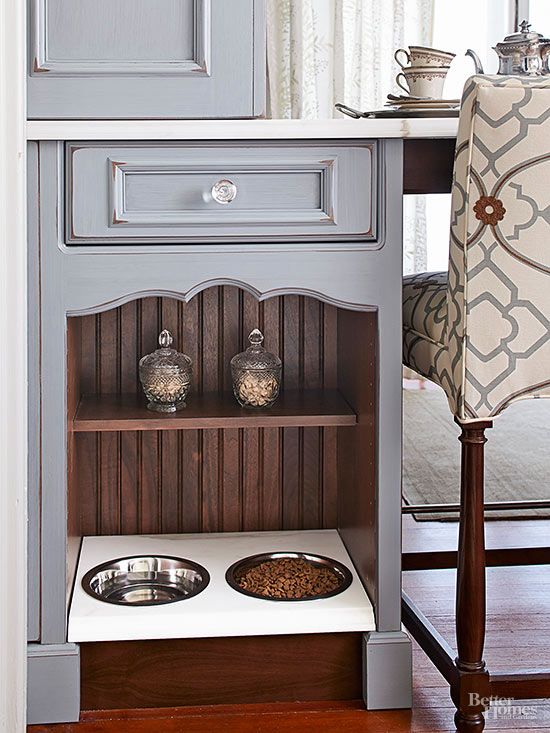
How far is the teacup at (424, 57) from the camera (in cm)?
165.7
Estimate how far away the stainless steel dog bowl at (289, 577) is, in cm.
168.4
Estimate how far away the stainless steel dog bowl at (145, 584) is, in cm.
168.6
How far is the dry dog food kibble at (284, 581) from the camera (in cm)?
165.3
